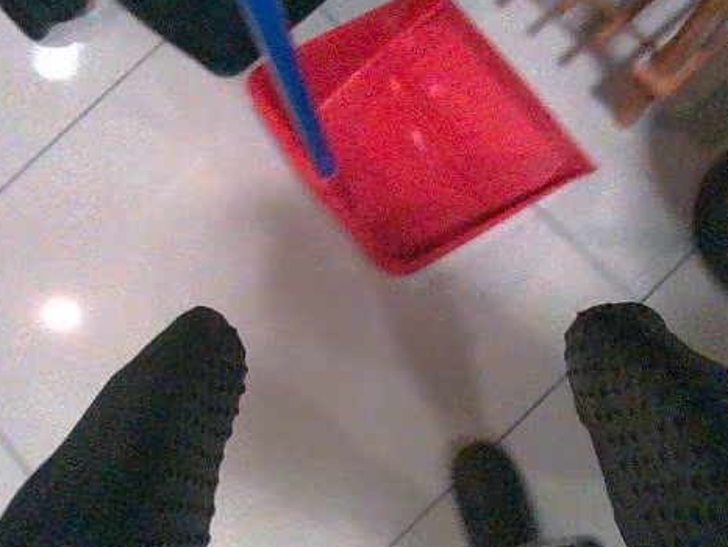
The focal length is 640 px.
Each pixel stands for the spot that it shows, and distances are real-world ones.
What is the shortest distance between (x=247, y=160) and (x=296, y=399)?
0.25 meters

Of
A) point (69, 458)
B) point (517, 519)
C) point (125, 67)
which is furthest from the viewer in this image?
point (125, 67)

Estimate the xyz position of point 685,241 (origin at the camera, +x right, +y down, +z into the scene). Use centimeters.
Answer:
(31.4, -3.1, 62.5)

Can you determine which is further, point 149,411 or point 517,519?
point 517,519

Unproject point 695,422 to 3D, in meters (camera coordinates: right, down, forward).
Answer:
(0.036, 0.016, 0.068)

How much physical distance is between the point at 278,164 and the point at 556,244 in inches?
11.53

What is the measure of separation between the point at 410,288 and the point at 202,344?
1.797 feet

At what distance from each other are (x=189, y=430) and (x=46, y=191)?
2.315 ft

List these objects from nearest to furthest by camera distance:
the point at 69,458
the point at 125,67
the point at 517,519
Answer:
the point at 69,458, the point at 517,519, the point at 125,67

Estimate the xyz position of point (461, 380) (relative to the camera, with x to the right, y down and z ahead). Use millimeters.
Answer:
(95, 104, 616)

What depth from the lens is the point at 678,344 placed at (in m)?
0.08

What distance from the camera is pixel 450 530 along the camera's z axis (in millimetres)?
594

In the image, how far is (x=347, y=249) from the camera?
639 mm

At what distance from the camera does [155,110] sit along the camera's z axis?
694mm

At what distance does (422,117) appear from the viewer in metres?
0.66

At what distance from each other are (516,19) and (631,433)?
0.67m

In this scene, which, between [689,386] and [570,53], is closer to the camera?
[689,386]

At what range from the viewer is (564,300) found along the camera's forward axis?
62.4 centimetres

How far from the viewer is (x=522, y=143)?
648 millimetres

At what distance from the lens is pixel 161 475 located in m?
0.07

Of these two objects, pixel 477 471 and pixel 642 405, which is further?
pixel 477 471

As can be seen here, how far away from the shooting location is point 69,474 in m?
0.06

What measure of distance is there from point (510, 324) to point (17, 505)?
59.1 centimetres
